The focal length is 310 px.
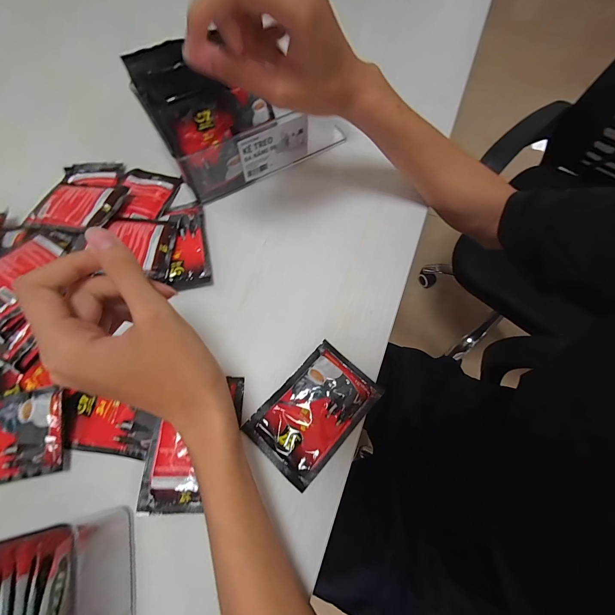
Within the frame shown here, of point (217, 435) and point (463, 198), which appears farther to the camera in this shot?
point (463, 198)

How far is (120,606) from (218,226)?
0.310 metres

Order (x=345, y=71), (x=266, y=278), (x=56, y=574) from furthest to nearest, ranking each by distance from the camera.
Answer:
(x=266, y=278), (x=345, y=71), (x=56, y=574)

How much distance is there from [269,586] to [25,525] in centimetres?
19.5

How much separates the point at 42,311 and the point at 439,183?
1.113 feet

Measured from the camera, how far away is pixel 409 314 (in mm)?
1141

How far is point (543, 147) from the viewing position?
719 millimetres

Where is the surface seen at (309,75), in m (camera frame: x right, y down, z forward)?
(0.001, -0.160, 0.215)

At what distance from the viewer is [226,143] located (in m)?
0.307

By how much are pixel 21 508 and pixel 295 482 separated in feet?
0.684

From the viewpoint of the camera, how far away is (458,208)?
33.6 cm

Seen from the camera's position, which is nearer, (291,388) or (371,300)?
(291,388)

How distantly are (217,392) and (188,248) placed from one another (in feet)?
0.602

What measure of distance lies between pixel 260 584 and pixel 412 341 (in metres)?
1.044

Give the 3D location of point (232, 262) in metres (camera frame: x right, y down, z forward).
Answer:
(-0.078, -0.047, 0.322)

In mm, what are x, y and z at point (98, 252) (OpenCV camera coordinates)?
(-122, -32, 182)

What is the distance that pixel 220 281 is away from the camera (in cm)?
31.3

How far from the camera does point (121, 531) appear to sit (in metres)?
0.223

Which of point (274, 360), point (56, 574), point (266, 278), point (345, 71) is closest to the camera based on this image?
point (56, 574)

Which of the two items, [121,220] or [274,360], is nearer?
[274,360]

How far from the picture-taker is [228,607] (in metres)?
0.177

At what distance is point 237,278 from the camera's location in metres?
0.316

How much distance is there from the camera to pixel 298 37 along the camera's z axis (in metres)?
0.195
